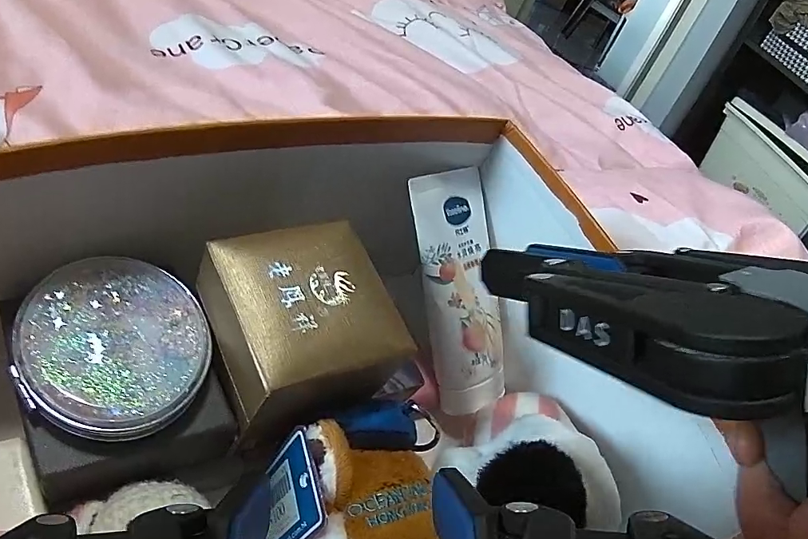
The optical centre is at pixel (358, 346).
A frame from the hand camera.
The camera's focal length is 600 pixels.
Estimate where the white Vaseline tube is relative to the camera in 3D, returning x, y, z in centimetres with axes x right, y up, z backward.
[4.5, 3.8, -26.8]
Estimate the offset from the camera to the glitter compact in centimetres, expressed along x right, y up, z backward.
[-8.2, -0.4, -19.1]
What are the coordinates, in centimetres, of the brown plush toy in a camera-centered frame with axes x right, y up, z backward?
[1.0, -5.7, -19.2]
